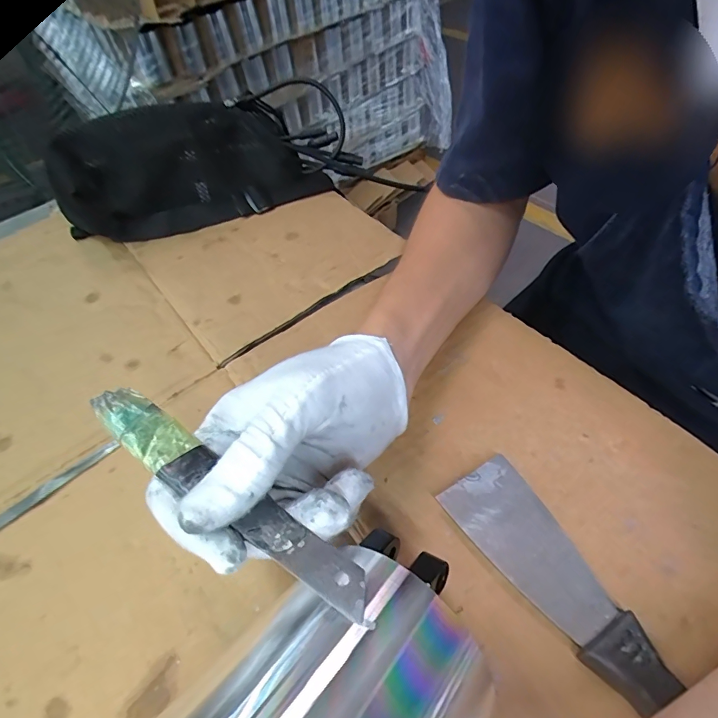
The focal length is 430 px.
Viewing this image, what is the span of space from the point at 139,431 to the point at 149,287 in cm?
24.6

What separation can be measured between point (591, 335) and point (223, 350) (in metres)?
0.32

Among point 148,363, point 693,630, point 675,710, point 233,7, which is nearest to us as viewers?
point 675,710

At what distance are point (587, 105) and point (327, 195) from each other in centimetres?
26.3

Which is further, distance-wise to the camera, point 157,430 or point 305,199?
point 305,199

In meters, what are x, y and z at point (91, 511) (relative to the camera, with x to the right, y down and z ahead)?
(-0.163, 0.093, 0.262)

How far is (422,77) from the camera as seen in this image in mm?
1864

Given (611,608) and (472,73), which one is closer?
(611,608)

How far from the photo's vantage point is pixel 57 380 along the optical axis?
12.92 inches

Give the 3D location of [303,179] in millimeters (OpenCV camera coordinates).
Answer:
(-60, -195, 466)

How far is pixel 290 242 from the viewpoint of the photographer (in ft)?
1.33

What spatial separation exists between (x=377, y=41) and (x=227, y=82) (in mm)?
607

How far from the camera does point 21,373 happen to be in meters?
0.33

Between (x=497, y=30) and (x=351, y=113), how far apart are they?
5.348 ft

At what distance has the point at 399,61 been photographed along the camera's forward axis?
1753 mm

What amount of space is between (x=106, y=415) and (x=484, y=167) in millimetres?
287

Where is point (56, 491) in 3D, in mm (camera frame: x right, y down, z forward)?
(-191, 84, 271)

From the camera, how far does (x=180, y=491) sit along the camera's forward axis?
0.17 meters

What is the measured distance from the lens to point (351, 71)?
1.59 metres

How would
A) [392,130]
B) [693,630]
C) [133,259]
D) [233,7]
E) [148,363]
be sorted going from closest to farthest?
[693,630], [148,363], [133,259], [233,7], [392,130]

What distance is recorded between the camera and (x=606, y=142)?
26.3 centimetres

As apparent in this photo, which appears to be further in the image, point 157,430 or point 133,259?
point 133,259

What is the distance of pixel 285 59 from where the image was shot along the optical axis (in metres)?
1.42
